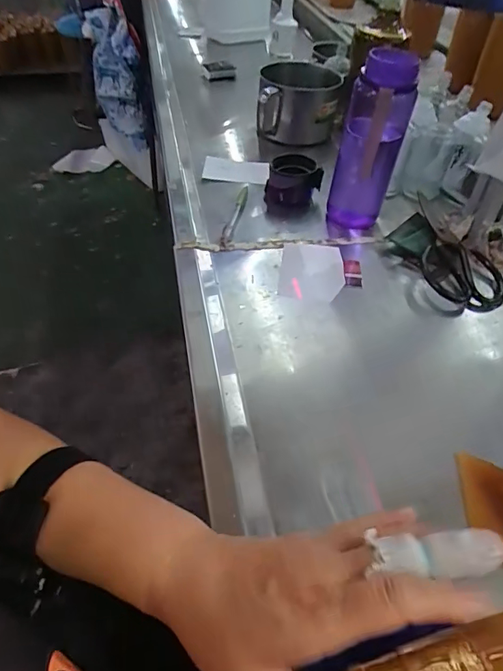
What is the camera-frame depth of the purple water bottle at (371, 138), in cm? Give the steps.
Opposite edges: (397, 48), (346, 229)
Real span across the line of sight ~ 22.3 cm
Span in pixels = sqrt((397 - 346)**2 + (229 - 48)**2) = 188 px
Focal length ~ 460 px
Distance = focal length * real span / span in pixels = 460 * 22.3 / 188 = 54.6 cm
